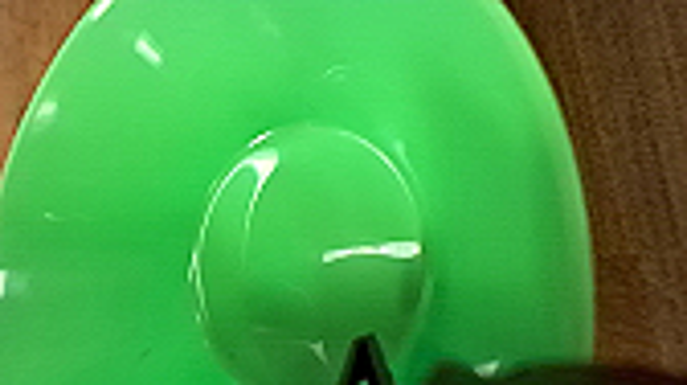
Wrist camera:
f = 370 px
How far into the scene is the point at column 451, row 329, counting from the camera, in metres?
It's 0.119 metres away.
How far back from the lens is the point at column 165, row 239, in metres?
Approximately 0.200 metres.
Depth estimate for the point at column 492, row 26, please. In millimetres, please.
75 millimetres.
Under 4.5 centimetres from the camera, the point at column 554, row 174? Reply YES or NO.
NO
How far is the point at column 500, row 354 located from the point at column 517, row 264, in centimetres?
Roughly 2.2 centimetres.
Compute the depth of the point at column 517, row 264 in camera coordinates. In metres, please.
0.089 metres from the camera.
